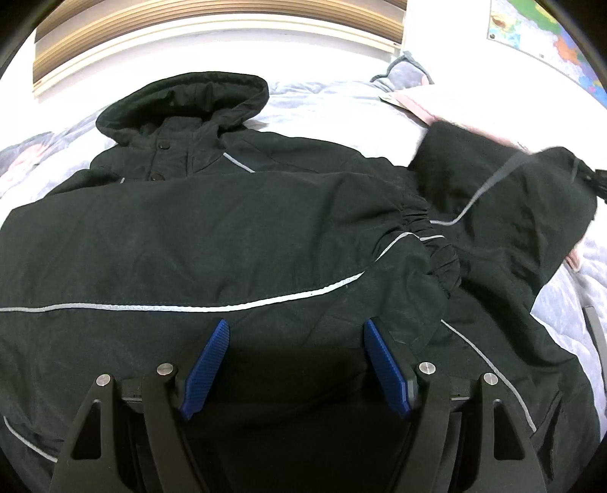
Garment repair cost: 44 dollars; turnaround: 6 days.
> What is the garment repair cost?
44 dollars
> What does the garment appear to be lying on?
a bed with light bedding
> What's the depth to the surface at (205, 355)?
approx. 8.0 centimeters
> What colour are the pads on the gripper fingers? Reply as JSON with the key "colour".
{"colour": "blue"}
> What's the 3D distance the black hooded jacket near (212, 234) to the surface at (351, 237)?
approx. 9.0 centimeters
> How far back from the lens is the black hooded jacket near (212, 234)?
approx. 14.5 centimeters
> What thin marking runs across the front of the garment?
a pale piping line
